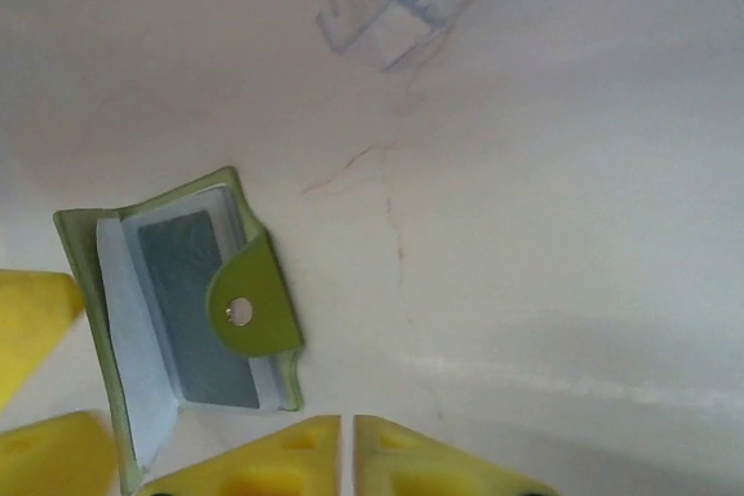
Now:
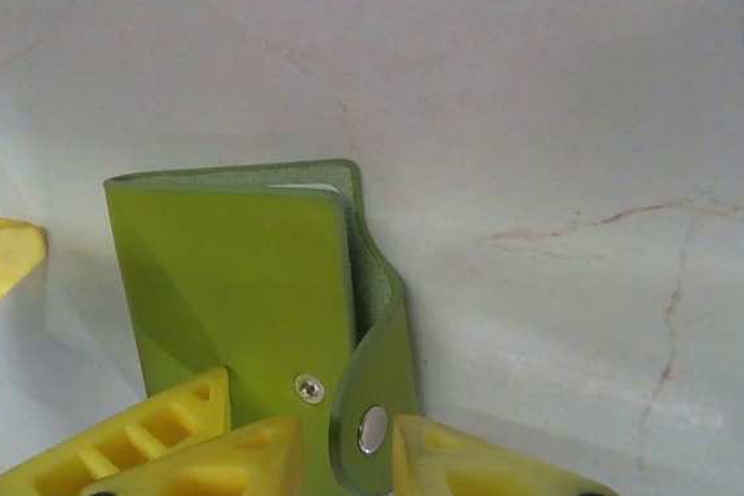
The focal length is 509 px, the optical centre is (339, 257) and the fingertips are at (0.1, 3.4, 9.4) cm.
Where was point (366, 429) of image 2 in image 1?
[235, 312]
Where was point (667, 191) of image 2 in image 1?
[365, 141]
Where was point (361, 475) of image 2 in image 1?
[238, 339]
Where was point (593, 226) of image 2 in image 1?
[342, 171]
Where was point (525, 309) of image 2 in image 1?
[327, 231]
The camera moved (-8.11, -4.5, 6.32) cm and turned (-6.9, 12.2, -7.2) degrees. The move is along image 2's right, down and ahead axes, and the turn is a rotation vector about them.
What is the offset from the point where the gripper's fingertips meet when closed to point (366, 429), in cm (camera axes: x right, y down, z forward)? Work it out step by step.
In image 1: (235, 312)
Lens distortion: small
Corrected for the turn = (235, 312) rotated by (6.9, -12.2, 7.2) degrees = (113, 231)
Disparity in x = 113 - 366 = -253 px
Pixels from centre = 113 - 339 = -226 px
Depth = (focal length * move right - pixels from centre * move ahead) / disparity = (509 * (-8.11) - (-226) * 6.32) / (-253) = (-4127.99 - (-1428.32)) / (-253) = -2699.67 / (-253) = 10.7 cm
Right of the camera = (x - centre x) * depth / focal length = (366 - 339) * 10.7 / 509 = 0.6 cm
Down from the camera = (y - centre y) * depth / focal length = (429 - 257) * 10.7 / 509 = 3.6 cm
Offset = (right, down, depth) - fingertips = (0.6, 3.6, 10.7) - (0.1, 3.4, 9.4) = (0.5, 0.2, 1.3) cm
If I closed now, would that point be between the fingertips? maybe
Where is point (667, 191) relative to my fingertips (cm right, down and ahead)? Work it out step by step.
In image 1: (365, 141)
Lens distortion: small
Corrected for the turn = (365, 141) rotated by (6.9, -12.2, 7.2) degrees = (274, 70)
Disparity in x = 274 - 667 = -393 px
Pixels from centre = 274 - 339 = -65 px
Depth = (focal length * move right - pixels from centre * move ahead) / disparity = (509 * (-8.11) - (-65) * 6.32) / (-393) = (-4127.99 - (-410.8)) / (-393) = -3717.19 / (-393) = 9.5 cm
Right of the camera = (x - centre x) * depth / focal length = (667 - 339) * 9.5 / 509 = 6.1 cm
Down from the camera = (y - centre y) * depth / focal length = (191 - 257) * 9.5 / 509 = -1.2 cm
Offset = (right, down, depth) - fingertips = (6.1, -1.2, 9.5) - (0.1, 3.4, 9.4) = (6.0, -4.6, 0.1) cm
If I closed now, would that point be between the fingertips? no
